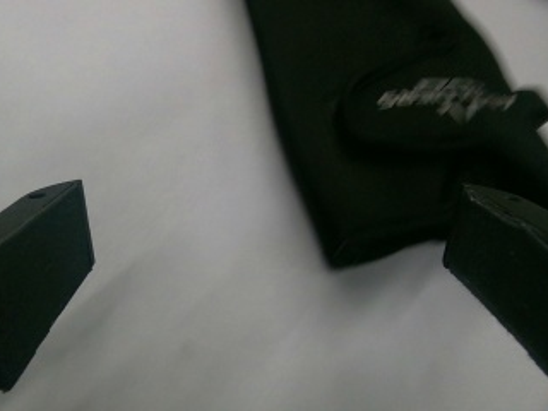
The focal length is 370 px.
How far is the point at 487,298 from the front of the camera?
0.244ft

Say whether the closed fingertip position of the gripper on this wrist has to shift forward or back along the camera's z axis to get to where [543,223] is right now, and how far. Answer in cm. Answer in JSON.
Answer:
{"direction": "back", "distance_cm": 4.5}

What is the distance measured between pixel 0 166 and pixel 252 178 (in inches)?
3.62

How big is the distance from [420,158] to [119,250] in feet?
0.355

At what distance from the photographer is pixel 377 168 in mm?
129

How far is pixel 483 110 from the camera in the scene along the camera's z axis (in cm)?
14.3

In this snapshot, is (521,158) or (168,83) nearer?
(521,158)

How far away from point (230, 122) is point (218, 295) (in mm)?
72

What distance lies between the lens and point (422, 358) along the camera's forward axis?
128 mm

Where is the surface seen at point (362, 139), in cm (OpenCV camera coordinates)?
(3.0, -2.3, 13.1)

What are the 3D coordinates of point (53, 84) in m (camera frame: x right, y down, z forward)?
(-0.090, -0.050, 0.145)

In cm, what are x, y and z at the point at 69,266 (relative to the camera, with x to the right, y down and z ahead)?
(-4.3, 1.3, 7.4)

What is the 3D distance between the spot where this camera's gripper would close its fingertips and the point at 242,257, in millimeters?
28

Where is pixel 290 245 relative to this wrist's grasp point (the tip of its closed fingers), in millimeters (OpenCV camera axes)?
(5, 13, 24)

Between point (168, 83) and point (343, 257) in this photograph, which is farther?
point (168, 83)

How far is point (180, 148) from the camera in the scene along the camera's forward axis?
5.69 inches

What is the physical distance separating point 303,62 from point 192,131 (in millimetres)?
58

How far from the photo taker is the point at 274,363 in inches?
4.62

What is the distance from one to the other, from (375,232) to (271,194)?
4.7cm

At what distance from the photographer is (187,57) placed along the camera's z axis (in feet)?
0.543

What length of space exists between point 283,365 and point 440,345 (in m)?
0.056

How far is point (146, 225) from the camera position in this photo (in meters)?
0.128

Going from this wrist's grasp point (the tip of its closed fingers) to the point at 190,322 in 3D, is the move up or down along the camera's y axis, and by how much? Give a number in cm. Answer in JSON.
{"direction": "down", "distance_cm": 3.6}

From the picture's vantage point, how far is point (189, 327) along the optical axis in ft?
0.382
